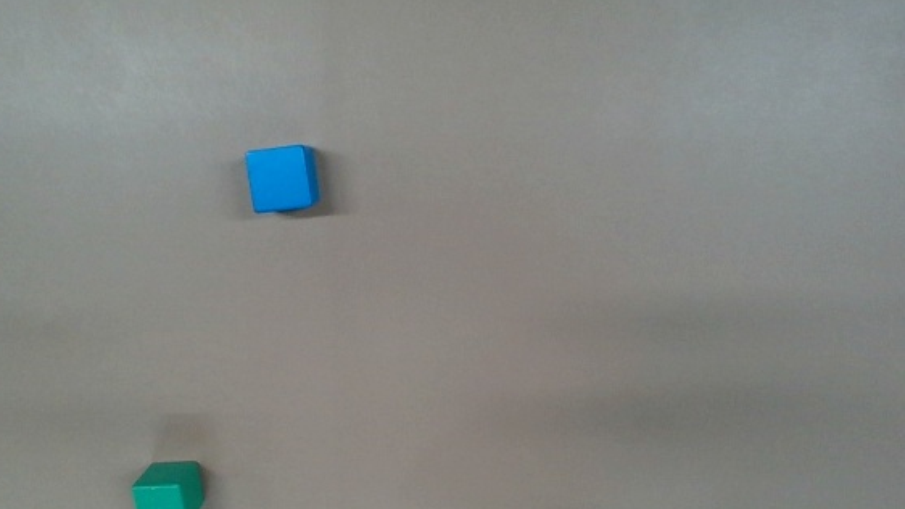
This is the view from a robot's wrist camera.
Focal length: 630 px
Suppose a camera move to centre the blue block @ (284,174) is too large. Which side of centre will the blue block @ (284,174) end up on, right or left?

right

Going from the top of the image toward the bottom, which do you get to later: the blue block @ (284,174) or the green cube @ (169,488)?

the green cube

